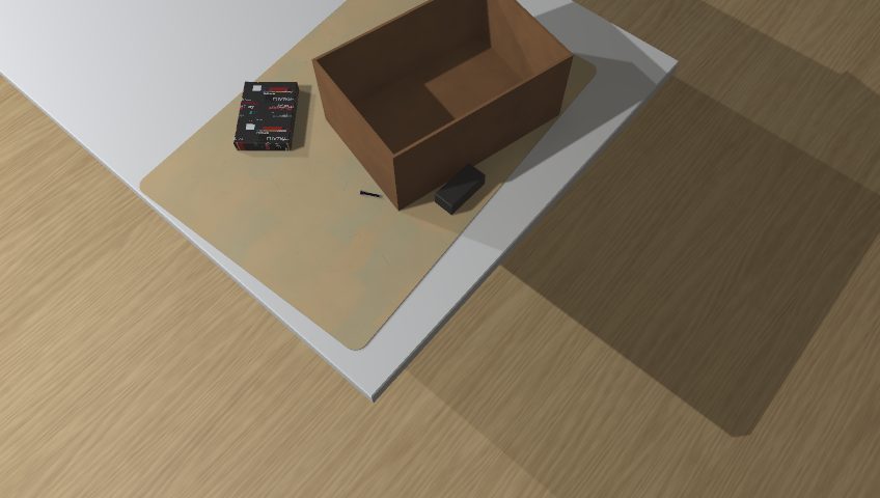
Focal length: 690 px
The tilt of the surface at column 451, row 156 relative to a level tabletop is 90°.
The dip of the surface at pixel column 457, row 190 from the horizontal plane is 0°.
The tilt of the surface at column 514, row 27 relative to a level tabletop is 90°.
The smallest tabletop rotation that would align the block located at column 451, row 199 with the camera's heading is 43°.
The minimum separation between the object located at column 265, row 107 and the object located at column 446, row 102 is 4.6 cm.
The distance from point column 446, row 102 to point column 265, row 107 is 27.5 cm.
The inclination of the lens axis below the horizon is 62°.
